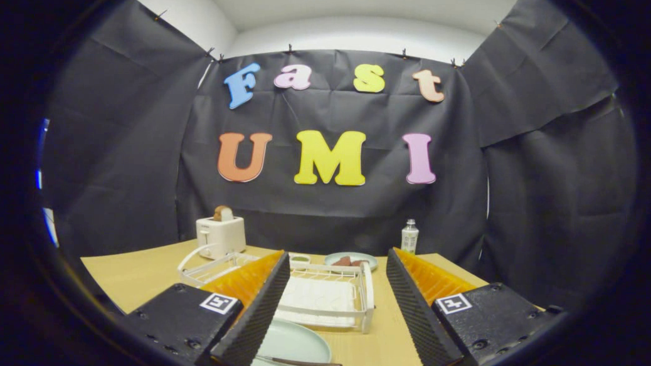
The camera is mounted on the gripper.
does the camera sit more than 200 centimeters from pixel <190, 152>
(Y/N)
N

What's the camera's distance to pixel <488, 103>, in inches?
~30.8 inches

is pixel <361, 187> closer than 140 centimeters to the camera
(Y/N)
Y

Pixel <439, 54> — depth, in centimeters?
~102.0 centimeters

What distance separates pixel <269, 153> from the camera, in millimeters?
~999 millimeters

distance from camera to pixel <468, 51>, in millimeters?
~999 millimeters

